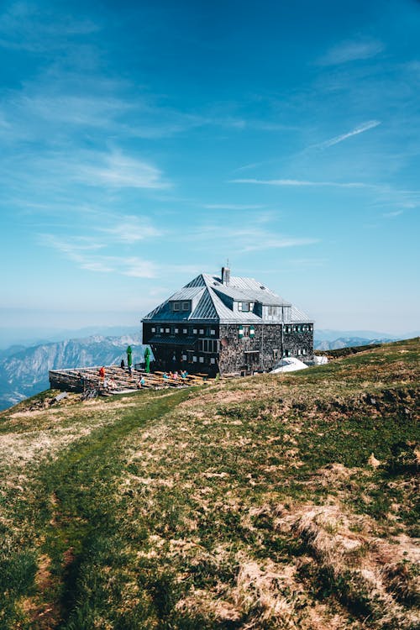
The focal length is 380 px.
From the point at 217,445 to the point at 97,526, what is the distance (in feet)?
30.0

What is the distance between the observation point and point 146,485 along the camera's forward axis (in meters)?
16.5

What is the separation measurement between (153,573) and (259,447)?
11.0m

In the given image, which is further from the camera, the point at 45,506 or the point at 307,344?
the point at 307,344

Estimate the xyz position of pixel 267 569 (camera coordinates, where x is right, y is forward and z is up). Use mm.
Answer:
(1591, 10516, -7049)

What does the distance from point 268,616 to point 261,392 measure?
25194mm

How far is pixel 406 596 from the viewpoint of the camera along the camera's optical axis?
8.92 metres

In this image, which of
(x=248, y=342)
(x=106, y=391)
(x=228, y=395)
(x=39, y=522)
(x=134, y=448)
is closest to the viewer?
(x=39, y=522)

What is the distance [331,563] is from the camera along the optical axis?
34.0 feet

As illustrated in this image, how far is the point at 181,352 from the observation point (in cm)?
6169

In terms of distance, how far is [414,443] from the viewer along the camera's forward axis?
1905 centimetres

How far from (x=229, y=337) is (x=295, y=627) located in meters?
50.5

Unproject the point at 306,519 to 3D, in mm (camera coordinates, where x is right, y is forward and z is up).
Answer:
(3177, 12562, -6757)

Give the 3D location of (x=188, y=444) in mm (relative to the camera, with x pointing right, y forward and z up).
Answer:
(-1234, 21906, -7476)

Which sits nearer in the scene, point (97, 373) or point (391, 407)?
point (391, 407)

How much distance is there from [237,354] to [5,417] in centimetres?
3283

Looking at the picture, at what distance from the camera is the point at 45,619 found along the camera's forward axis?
9180 mm

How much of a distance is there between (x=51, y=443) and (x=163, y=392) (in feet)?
67.9

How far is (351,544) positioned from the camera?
11.2 meters

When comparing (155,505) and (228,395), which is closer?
(155,505)

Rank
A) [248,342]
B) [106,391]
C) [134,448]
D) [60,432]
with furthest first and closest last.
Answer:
[248,342] → [106,391] → [60,432] → [134,448]

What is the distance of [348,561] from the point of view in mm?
10391

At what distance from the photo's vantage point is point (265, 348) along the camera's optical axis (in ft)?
212
